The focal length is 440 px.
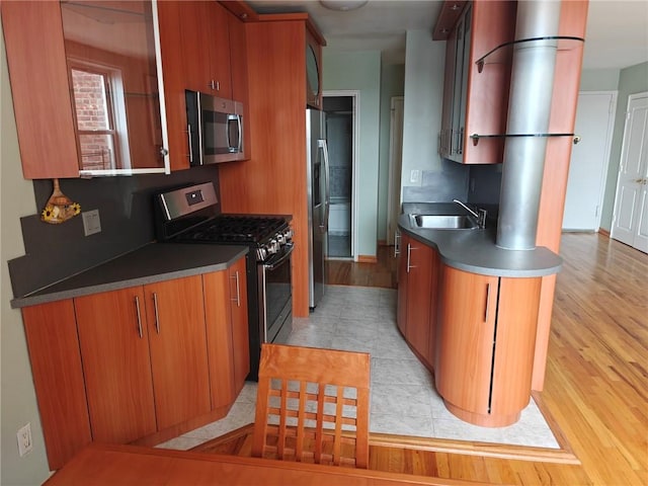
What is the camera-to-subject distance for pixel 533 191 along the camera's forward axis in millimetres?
2309

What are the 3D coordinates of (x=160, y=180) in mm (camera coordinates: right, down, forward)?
(-1047, -399, 2799)

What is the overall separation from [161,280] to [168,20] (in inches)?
52.0

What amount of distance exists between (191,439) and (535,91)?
2488 mm

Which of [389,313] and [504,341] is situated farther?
[389,313]

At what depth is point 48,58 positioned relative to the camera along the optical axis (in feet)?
5.38

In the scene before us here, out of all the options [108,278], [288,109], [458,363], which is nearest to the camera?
[108,278]

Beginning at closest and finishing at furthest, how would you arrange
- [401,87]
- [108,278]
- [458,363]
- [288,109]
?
[108,278] < [458,363] < [288,109] < [401,87]

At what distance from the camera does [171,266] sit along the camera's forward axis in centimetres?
216

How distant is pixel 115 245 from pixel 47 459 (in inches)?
41.0

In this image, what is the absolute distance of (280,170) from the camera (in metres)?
3.59

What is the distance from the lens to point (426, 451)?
2178 millimetres

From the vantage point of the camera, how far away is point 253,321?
2719mm

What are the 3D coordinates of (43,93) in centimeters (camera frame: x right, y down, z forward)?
(-107, -57, 166)

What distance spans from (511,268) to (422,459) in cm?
102

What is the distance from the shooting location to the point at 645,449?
2.20m

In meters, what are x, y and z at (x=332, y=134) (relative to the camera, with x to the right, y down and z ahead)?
(0.13, -1.69, 6.80)

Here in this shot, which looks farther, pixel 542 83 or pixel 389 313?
pixel 389 313

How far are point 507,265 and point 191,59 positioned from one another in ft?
6.70

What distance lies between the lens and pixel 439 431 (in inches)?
91.4

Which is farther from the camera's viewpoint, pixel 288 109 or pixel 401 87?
pixel 401 87

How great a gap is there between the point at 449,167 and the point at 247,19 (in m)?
2.17

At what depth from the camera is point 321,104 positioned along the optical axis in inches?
174
